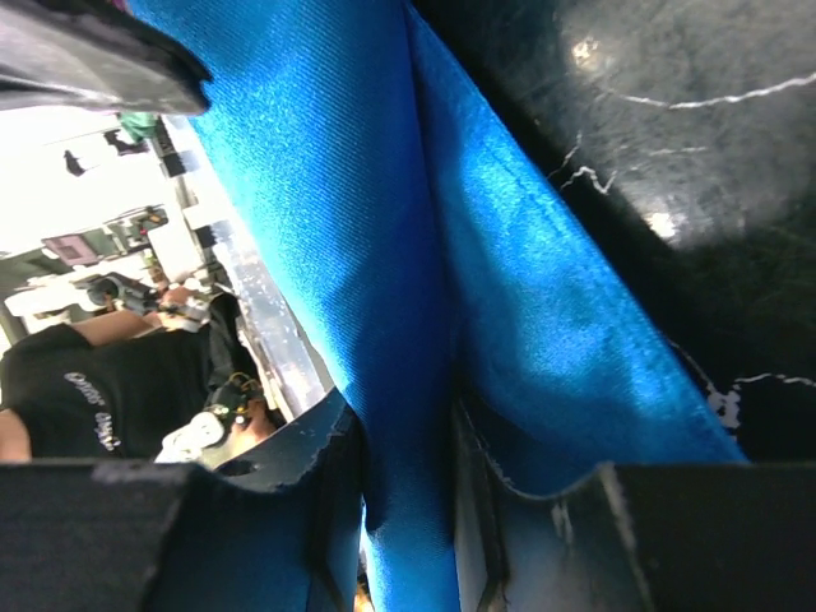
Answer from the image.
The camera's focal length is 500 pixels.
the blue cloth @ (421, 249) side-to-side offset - Right: 0.003 metres
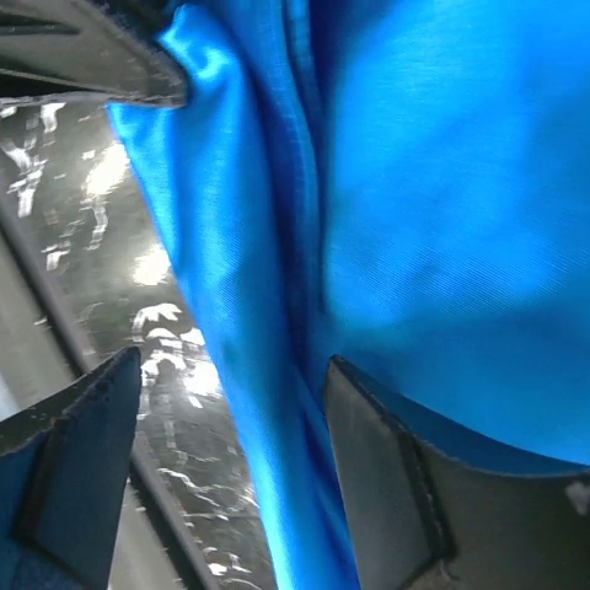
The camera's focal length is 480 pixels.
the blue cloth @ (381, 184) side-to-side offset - Right: 0.041 metres
